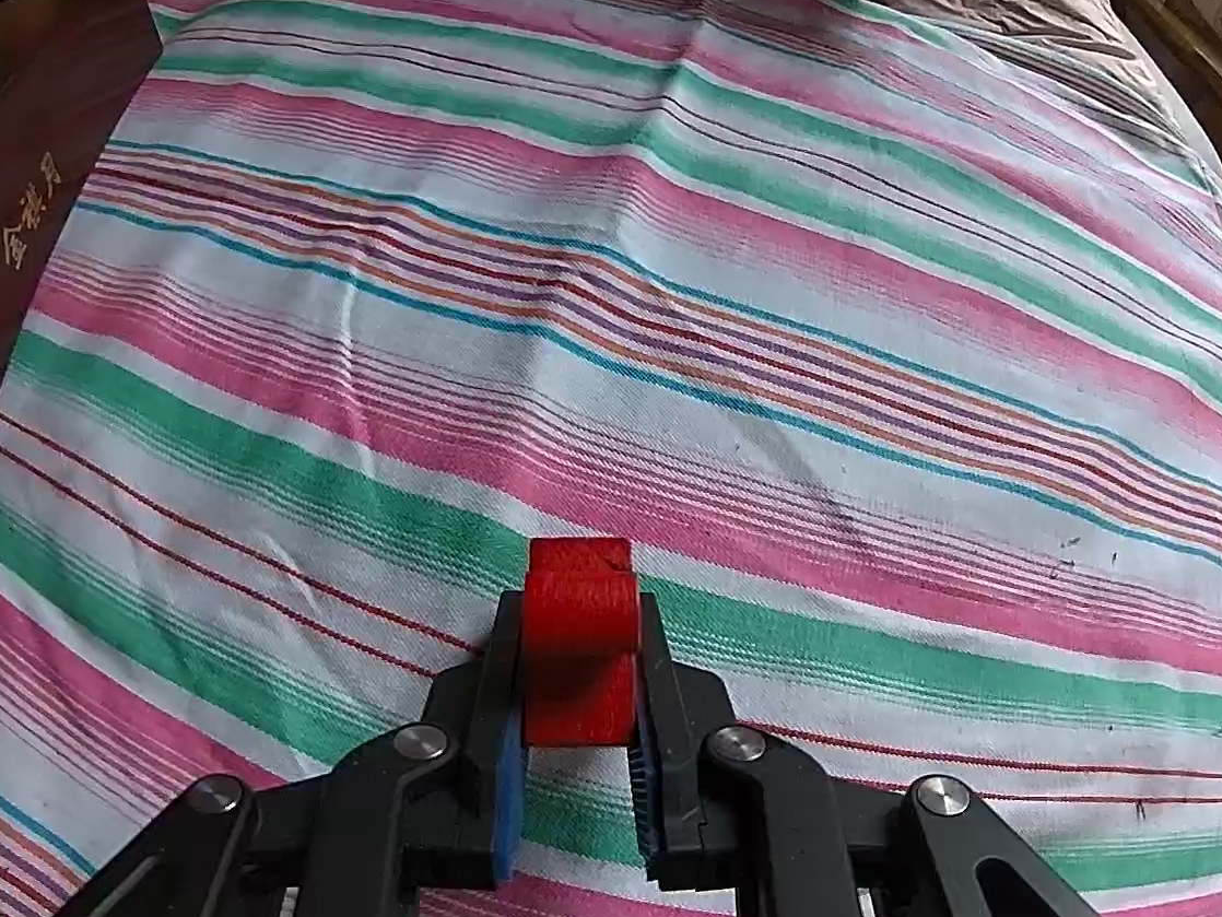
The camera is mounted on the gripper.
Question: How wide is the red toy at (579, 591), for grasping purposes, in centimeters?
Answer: 1.6

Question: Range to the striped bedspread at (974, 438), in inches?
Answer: 6.2

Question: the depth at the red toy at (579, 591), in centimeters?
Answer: 9.3

